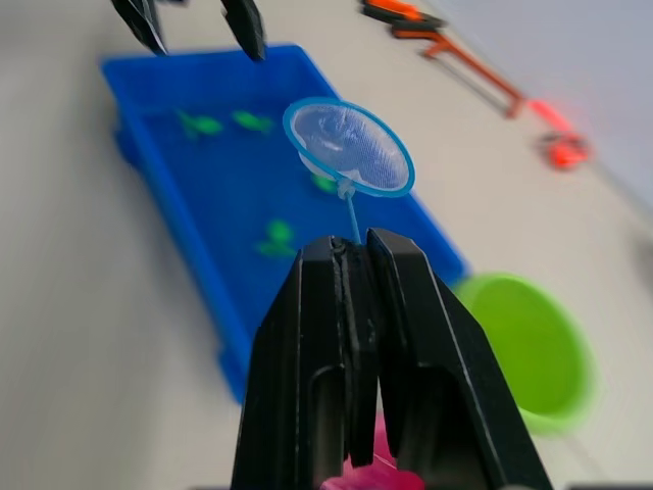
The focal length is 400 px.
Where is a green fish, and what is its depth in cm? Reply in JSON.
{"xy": [252, 123], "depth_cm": 36.0}
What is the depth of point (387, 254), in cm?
7.3
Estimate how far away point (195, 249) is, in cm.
23.8
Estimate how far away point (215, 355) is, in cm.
25.0
